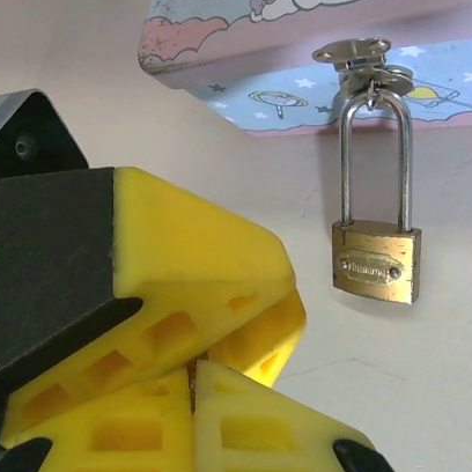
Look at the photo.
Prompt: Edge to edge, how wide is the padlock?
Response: 0.9 in

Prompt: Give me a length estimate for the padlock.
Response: 2.8 in

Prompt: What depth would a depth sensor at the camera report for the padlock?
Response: 6.2 in

